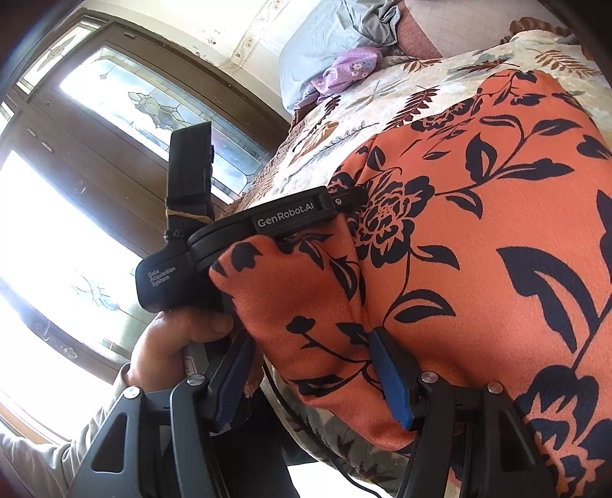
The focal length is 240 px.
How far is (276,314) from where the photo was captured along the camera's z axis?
102 millimetres

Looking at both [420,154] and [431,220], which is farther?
[420,154]

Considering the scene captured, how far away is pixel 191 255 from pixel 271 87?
4.477ft

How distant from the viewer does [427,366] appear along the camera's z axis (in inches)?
3.56

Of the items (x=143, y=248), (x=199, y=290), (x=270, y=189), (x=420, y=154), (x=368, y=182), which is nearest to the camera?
(x=199, y=290)

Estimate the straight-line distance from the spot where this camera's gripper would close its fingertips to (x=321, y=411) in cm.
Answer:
7.2

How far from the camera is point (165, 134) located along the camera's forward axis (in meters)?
0.80

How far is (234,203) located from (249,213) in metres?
0.67

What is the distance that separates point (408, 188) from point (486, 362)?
0.11 metres

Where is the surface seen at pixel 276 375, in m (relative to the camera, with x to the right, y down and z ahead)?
(-0.029, 0.093, 0.190)

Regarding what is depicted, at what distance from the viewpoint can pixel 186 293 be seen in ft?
0.36

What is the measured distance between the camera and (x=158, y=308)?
10.2cm

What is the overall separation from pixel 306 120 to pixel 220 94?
2.177ft

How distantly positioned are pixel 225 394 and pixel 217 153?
45.55 inches

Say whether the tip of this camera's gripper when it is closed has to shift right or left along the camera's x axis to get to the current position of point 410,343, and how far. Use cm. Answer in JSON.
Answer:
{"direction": "right", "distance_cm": 4.6}

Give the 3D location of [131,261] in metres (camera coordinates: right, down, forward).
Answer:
(-0.756, -0.036, 0.788)

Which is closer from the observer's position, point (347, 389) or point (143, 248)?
point (347, 389)

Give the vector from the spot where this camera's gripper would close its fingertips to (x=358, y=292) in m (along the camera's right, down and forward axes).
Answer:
(0.026, -0.024, 0.000)

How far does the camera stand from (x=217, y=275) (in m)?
0.10

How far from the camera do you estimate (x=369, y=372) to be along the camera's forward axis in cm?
10.6

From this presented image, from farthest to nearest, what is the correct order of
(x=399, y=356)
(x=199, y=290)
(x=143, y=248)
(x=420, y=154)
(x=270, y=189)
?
(x=143, y=248)
(x=270, y=189)
(x=420, y=154)
(x=199, y=290)
(x=399, y=356)

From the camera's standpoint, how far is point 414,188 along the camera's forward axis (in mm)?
129

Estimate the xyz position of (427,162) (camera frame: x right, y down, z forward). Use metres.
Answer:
(0.076, -0.070, 0.127)

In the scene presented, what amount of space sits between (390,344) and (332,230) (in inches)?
3.12

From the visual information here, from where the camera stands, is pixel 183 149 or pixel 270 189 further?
pixel 270 189

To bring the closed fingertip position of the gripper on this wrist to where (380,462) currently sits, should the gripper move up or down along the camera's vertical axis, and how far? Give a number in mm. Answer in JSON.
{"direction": "down", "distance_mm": 80}

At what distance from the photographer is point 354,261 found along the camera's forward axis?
139mm
